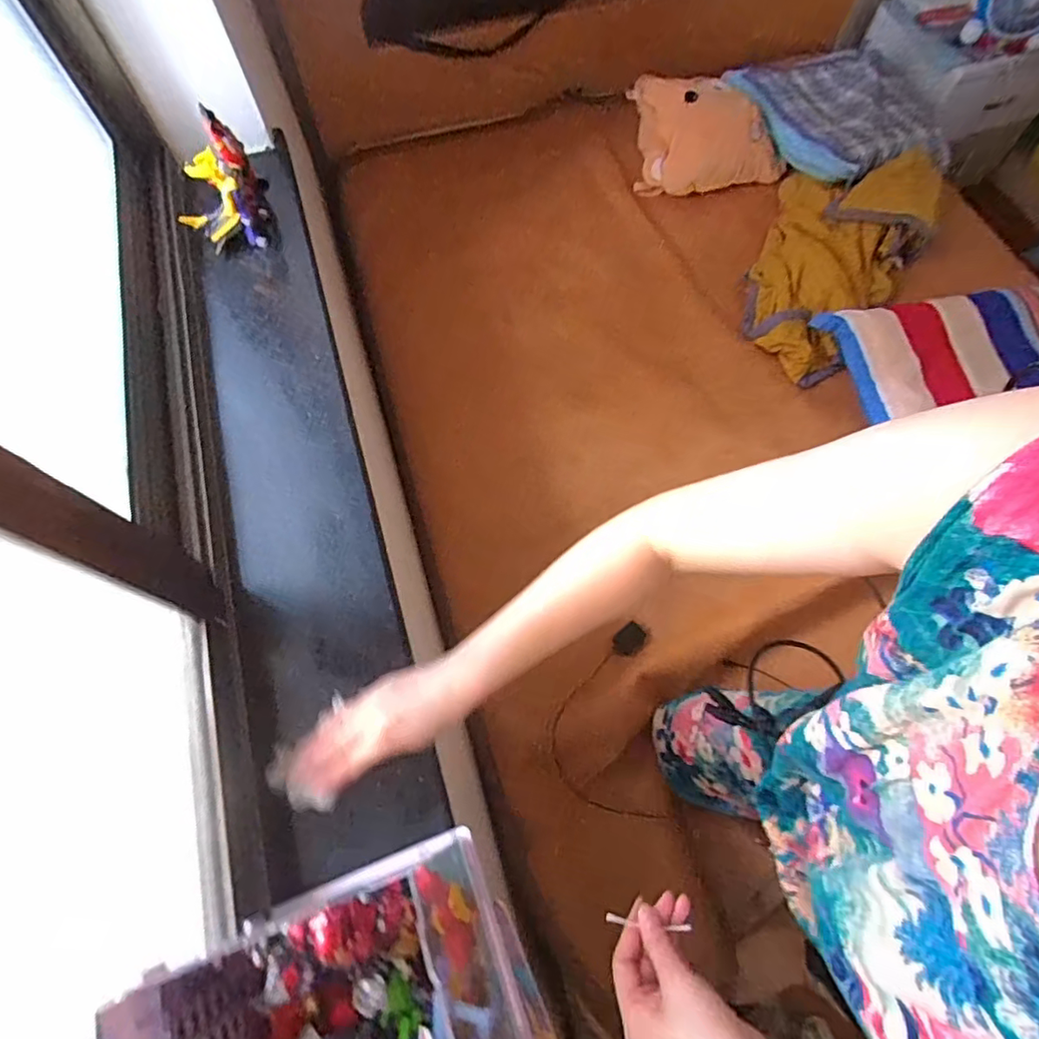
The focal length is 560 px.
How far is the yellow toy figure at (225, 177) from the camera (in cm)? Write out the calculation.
Opposite edges: (199, 103), (265, 249)
Actual size: about 22.3 cm
Size in the image = sqrt((265 - 199)^2 + (249 - 103)^2) = 160 px
Distance from the camera = focal length * actual size / size in the image = 560 * 22.3 / 160 = 78.0 cm
